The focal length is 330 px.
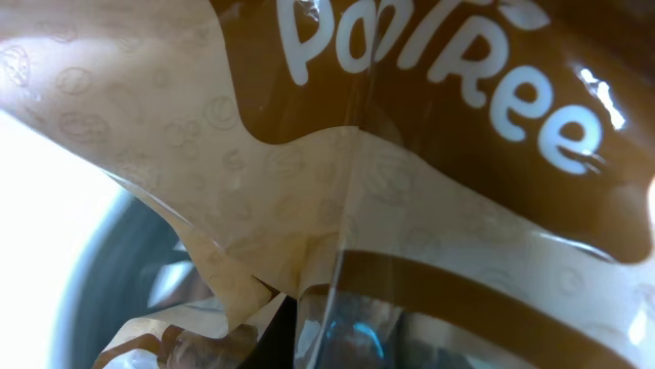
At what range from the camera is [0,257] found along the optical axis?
12.71 inches

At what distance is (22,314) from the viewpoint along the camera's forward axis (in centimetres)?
34.2

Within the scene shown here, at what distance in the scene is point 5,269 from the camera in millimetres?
328
